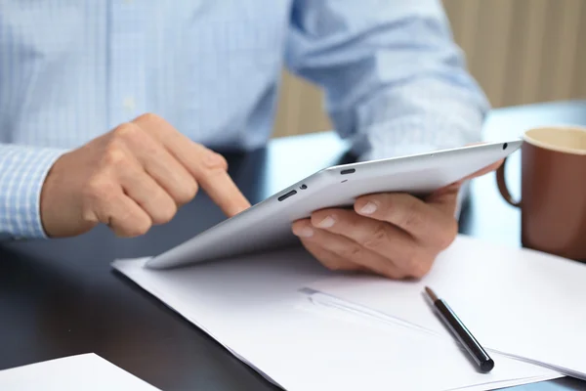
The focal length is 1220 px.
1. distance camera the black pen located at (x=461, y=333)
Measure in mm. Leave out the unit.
812
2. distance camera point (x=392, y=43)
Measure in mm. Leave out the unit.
1321
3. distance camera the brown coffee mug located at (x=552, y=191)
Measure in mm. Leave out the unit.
963
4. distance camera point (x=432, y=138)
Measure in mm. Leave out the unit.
1154
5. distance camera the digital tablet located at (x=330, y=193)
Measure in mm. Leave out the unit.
815
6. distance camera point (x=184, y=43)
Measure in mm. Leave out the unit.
1286
